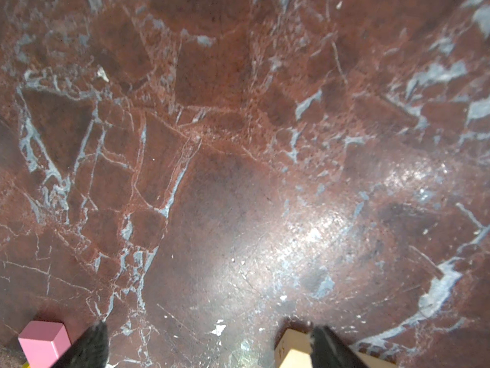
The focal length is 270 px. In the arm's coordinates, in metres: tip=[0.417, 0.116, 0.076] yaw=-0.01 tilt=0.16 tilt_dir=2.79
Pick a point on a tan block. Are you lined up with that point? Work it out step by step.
Tan block: at (293, 349)
Spot straight below the gripper: (228, 223)
Offset right in the picture ≈ 0.045 m
Offset up in the picture ≈ -0.073 m
Picture right, in the arm's axes = (cos(yaw), sin(yaw)) = (cos(-0.01), sin(-0.01)) = (1.000, -0.010)
Picture up, in the arm's axes = (-sin(yaw), cos(yaw)) = (0.010, 1.000)
Move = offset right × picture right + offset up × picture up = 0.045 × (1.000, -0.010) + (-0.073) × (0.010, 1.000) = (0.044, -0.073) m
Target = tip + move = (0.417, 0.116) + (0.044, -0.073) = (0.461, 0.043) m
Length of the move = √(0.044² + (-0.073)²) = 0.085 m
Lined up (within 0.02 m)? 0.085 ≥ 0.02, so no
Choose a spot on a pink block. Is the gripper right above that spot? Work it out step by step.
Pink block: at (43, 339)
Spot straight below the gripper: (228, 223)
Offset right in the picture ≈ -0.135 m
Offset up in the picture ≈ -0.099 m
Picture right, in the arm's axes = (cos(yaw), sin(yaw)) = (cos(-0.01), sin(-0.01)) = (1.000, -0.010)
Picture up, in the arm's axes = (-sin(yaw), cos(yaw)) = (0.010, 1.000)
Move = offset right × picture right + offset up × picture up = -0.135 × (1.000, -0.010) + (-0.099) × (0.010, 1.000) = (-0.136, -0.098) m
Target = tip + move = (0.417, 0.116) + (-0.136, -0.098) = (0.281, 0.018) m
Length of the move = √((-0.136)² + (-0.098)²) = 0.168 m
Lined up (within 0.02 m)? 0.168 ≥ 0.02, so no
